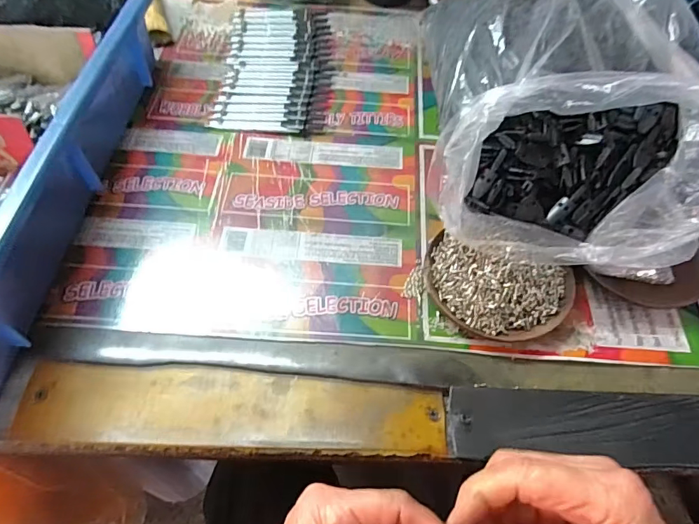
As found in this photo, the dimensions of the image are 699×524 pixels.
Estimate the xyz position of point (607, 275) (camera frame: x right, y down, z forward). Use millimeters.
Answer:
(210, 13, 357)

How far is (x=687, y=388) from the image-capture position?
1.044 ft

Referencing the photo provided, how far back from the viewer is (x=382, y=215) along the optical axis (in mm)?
406

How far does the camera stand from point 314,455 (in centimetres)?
29.0

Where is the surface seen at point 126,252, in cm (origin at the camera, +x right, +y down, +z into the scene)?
(-18.4, -0.6, 37.5)

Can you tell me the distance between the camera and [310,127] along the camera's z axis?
1.515ft

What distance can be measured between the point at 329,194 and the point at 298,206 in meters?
0.03

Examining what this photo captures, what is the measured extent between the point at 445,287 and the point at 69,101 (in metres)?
0.32

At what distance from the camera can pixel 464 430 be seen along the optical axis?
289 mm

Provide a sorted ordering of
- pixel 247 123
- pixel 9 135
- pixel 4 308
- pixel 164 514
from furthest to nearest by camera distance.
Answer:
pixel 164 514 → pixel 247 123 → pixel 9 135 → pixel 4 308

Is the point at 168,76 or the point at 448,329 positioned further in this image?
the point at 168,76

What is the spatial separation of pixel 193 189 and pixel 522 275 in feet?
0.96

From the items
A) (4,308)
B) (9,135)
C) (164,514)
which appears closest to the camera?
(4,308)

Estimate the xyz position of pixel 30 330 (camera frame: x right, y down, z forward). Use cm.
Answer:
(-23.0, 5.1, 32.3)

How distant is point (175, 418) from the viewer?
297mm

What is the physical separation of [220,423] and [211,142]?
0.28 metres

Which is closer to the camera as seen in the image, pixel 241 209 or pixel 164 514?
pixel 241 209

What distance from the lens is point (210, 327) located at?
33.2cm

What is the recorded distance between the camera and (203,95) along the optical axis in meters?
0.49

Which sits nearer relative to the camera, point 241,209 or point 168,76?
point 241,209

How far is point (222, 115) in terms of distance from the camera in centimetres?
46.6

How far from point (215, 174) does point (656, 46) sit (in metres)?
0.37

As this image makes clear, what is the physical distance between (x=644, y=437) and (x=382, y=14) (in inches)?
21.47
